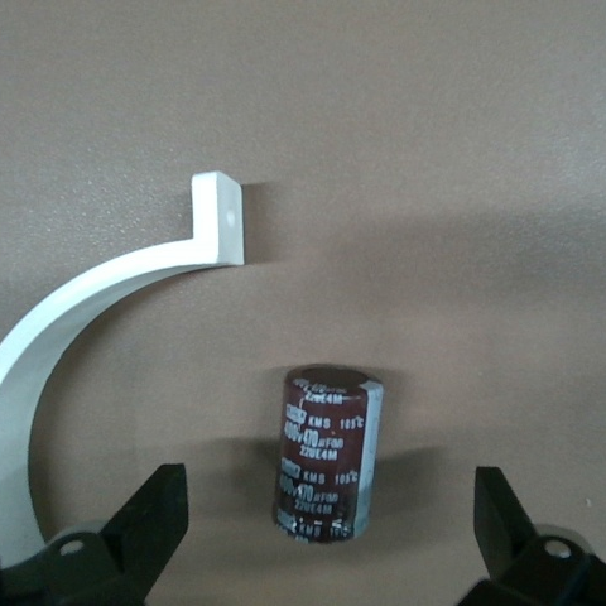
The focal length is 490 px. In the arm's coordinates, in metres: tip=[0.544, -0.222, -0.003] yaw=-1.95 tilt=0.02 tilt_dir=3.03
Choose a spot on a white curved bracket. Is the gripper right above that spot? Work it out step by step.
White curved bracket: at (67, 314)
Where the gripper would land: (330, 493)
Error right in the image: about -0.072 m
Error up in the image: about 0.064 m
Image right, in the arm's axes = (cos(yaw), sin(yaw)) = (cos(-1.95), sin(-1.95)) = (-0.370, -0.929)
Image up, in the arm's axes = (-sin(yaw), cos(yaw)) = (0.929, -0.370)
Move = error right * image right + error up * image up = -0.072 * (-0.370, -0.929) + 0.064 * (0.929, -0.370) = (0.086, 0.043) m
Target = tip + move = (0.544, -0.222) + (0.086, 0.043) = (0.630, -0.179) m
Length of the move = sqrt(0.086^2 + 0.043^2) = 0.096 m
Lined up (within 0.02 m)? 0.096 >= 0.02, so no
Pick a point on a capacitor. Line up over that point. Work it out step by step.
Capacitor: at (327, 455)
Where the gripper would land: (330, 493)
Error right in the image: about 0.002 m
Error up in the image: about 0.023 m
Image right, in the arm's axes = (cos(yaw), sin(yaw)) = (cos(-1.95), sin(-1.95)) = (-0.370, -0.929)
Image up, in the arm's axes = (-sin(yaw), cos(yaw)) = (0.929, -0.370)
Move = error right * image right + error up * image up = 0.002 * (-0.370, -0.929) + 0.023 * (0.929, -0.370) = (0.021, -0.010) m
Target = tip + move = (0.544, -0.222) + (0.021, -0.010) = (0.565, -0.232) m
Length of the move = sqrt(0.021^2 + (-0.010)^2) = 0.023 m
Already lined up (within 0.02 m)? 0.023 >= 0.02, so no
